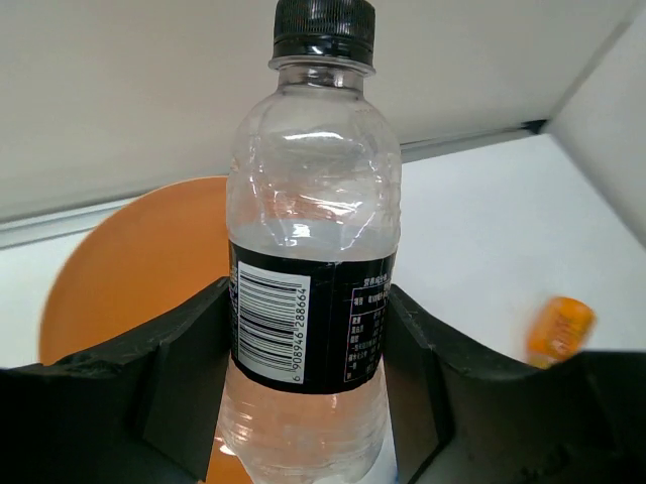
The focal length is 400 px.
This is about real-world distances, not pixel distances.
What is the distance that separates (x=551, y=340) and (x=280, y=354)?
0.504 meters

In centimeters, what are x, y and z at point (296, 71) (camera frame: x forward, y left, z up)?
(11.5, 0.8, 5.1)

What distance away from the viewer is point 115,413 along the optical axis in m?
0.063

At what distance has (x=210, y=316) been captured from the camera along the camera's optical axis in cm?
11.3

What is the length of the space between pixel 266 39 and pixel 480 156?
0.436 meters

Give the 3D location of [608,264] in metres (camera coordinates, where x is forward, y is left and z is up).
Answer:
(0.625, -0.454, -0.030)

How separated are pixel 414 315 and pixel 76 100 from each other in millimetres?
489

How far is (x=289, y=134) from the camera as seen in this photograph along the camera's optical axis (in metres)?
0.111

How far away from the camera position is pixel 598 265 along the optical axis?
2.040ft

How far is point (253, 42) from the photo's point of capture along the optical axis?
453mm

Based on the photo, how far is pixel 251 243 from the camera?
110mm

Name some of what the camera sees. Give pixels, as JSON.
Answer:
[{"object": "clear bottle", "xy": [311, 231]}]

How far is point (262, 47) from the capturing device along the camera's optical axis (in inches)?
18.19

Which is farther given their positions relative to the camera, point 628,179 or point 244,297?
point 628,179

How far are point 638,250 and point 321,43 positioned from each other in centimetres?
75.0

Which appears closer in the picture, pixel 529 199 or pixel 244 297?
pixel 244 297

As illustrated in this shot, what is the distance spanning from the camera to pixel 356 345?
0.382 feet

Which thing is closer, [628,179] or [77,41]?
[77,41]
